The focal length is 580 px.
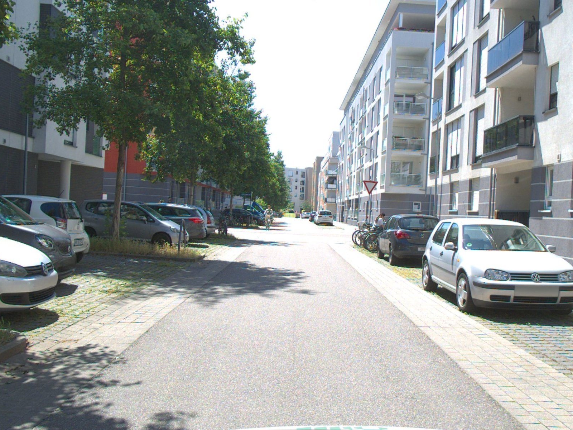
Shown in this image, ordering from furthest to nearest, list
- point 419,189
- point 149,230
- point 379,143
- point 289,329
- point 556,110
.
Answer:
point 379,143, point 419,189, point 149,230, point 556,110, point 289,329

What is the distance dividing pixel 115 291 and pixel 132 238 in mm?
9437

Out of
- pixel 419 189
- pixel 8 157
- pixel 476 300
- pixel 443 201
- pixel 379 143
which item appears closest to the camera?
pixel 476 300

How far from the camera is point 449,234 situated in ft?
35.0

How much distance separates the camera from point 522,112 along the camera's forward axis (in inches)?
832

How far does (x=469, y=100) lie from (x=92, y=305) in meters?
20.6

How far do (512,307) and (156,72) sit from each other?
13.0 metres

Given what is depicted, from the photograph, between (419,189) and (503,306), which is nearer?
(503,306)

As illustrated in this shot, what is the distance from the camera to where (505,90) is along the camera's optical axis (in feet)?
69.4

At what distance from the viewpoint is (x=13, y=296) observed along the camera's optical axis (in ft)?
23.4

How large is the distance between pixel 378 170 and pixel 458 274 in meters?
42.3

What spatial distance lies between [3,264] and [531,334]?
21.7 feet

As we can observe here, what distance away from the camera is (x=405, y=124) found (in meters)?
49.9

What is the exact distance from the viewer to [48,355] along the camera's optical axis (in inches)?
238

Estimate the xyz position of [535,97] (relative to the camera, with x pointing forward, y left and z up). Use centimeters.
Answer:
(1796, -789, 354)

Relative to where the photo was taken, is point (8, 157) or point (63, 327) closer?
point (63, 327)

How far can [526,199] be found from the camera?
21.1m

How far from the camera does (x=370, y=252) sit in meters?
21.1

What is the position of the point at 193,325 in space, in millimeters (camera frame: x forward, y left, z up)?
(7497, 1188, -1354)

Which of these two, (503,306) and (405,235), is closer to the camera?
(503,306)

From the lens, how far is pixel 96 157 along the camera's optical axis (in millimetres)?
30911

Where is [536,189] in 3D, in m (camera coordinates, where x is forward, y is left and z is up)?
(17.71, -7.79, 0.75)

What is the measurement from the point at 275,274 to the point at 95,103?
837 cm
